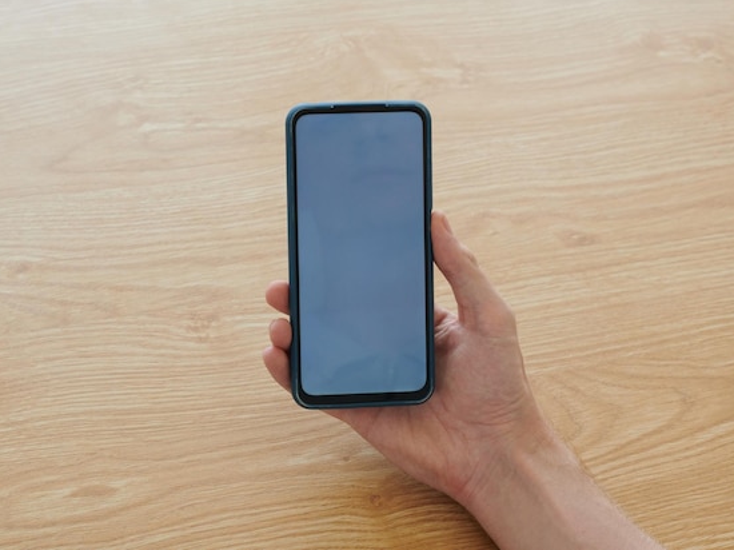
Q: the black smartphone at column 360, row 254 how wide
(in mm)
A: 75 millimeters.
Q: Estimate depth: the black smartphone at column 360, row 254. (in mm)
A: 724 millimeters.
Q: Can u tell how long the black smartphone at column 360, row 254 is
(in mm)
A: 163 millimeters.
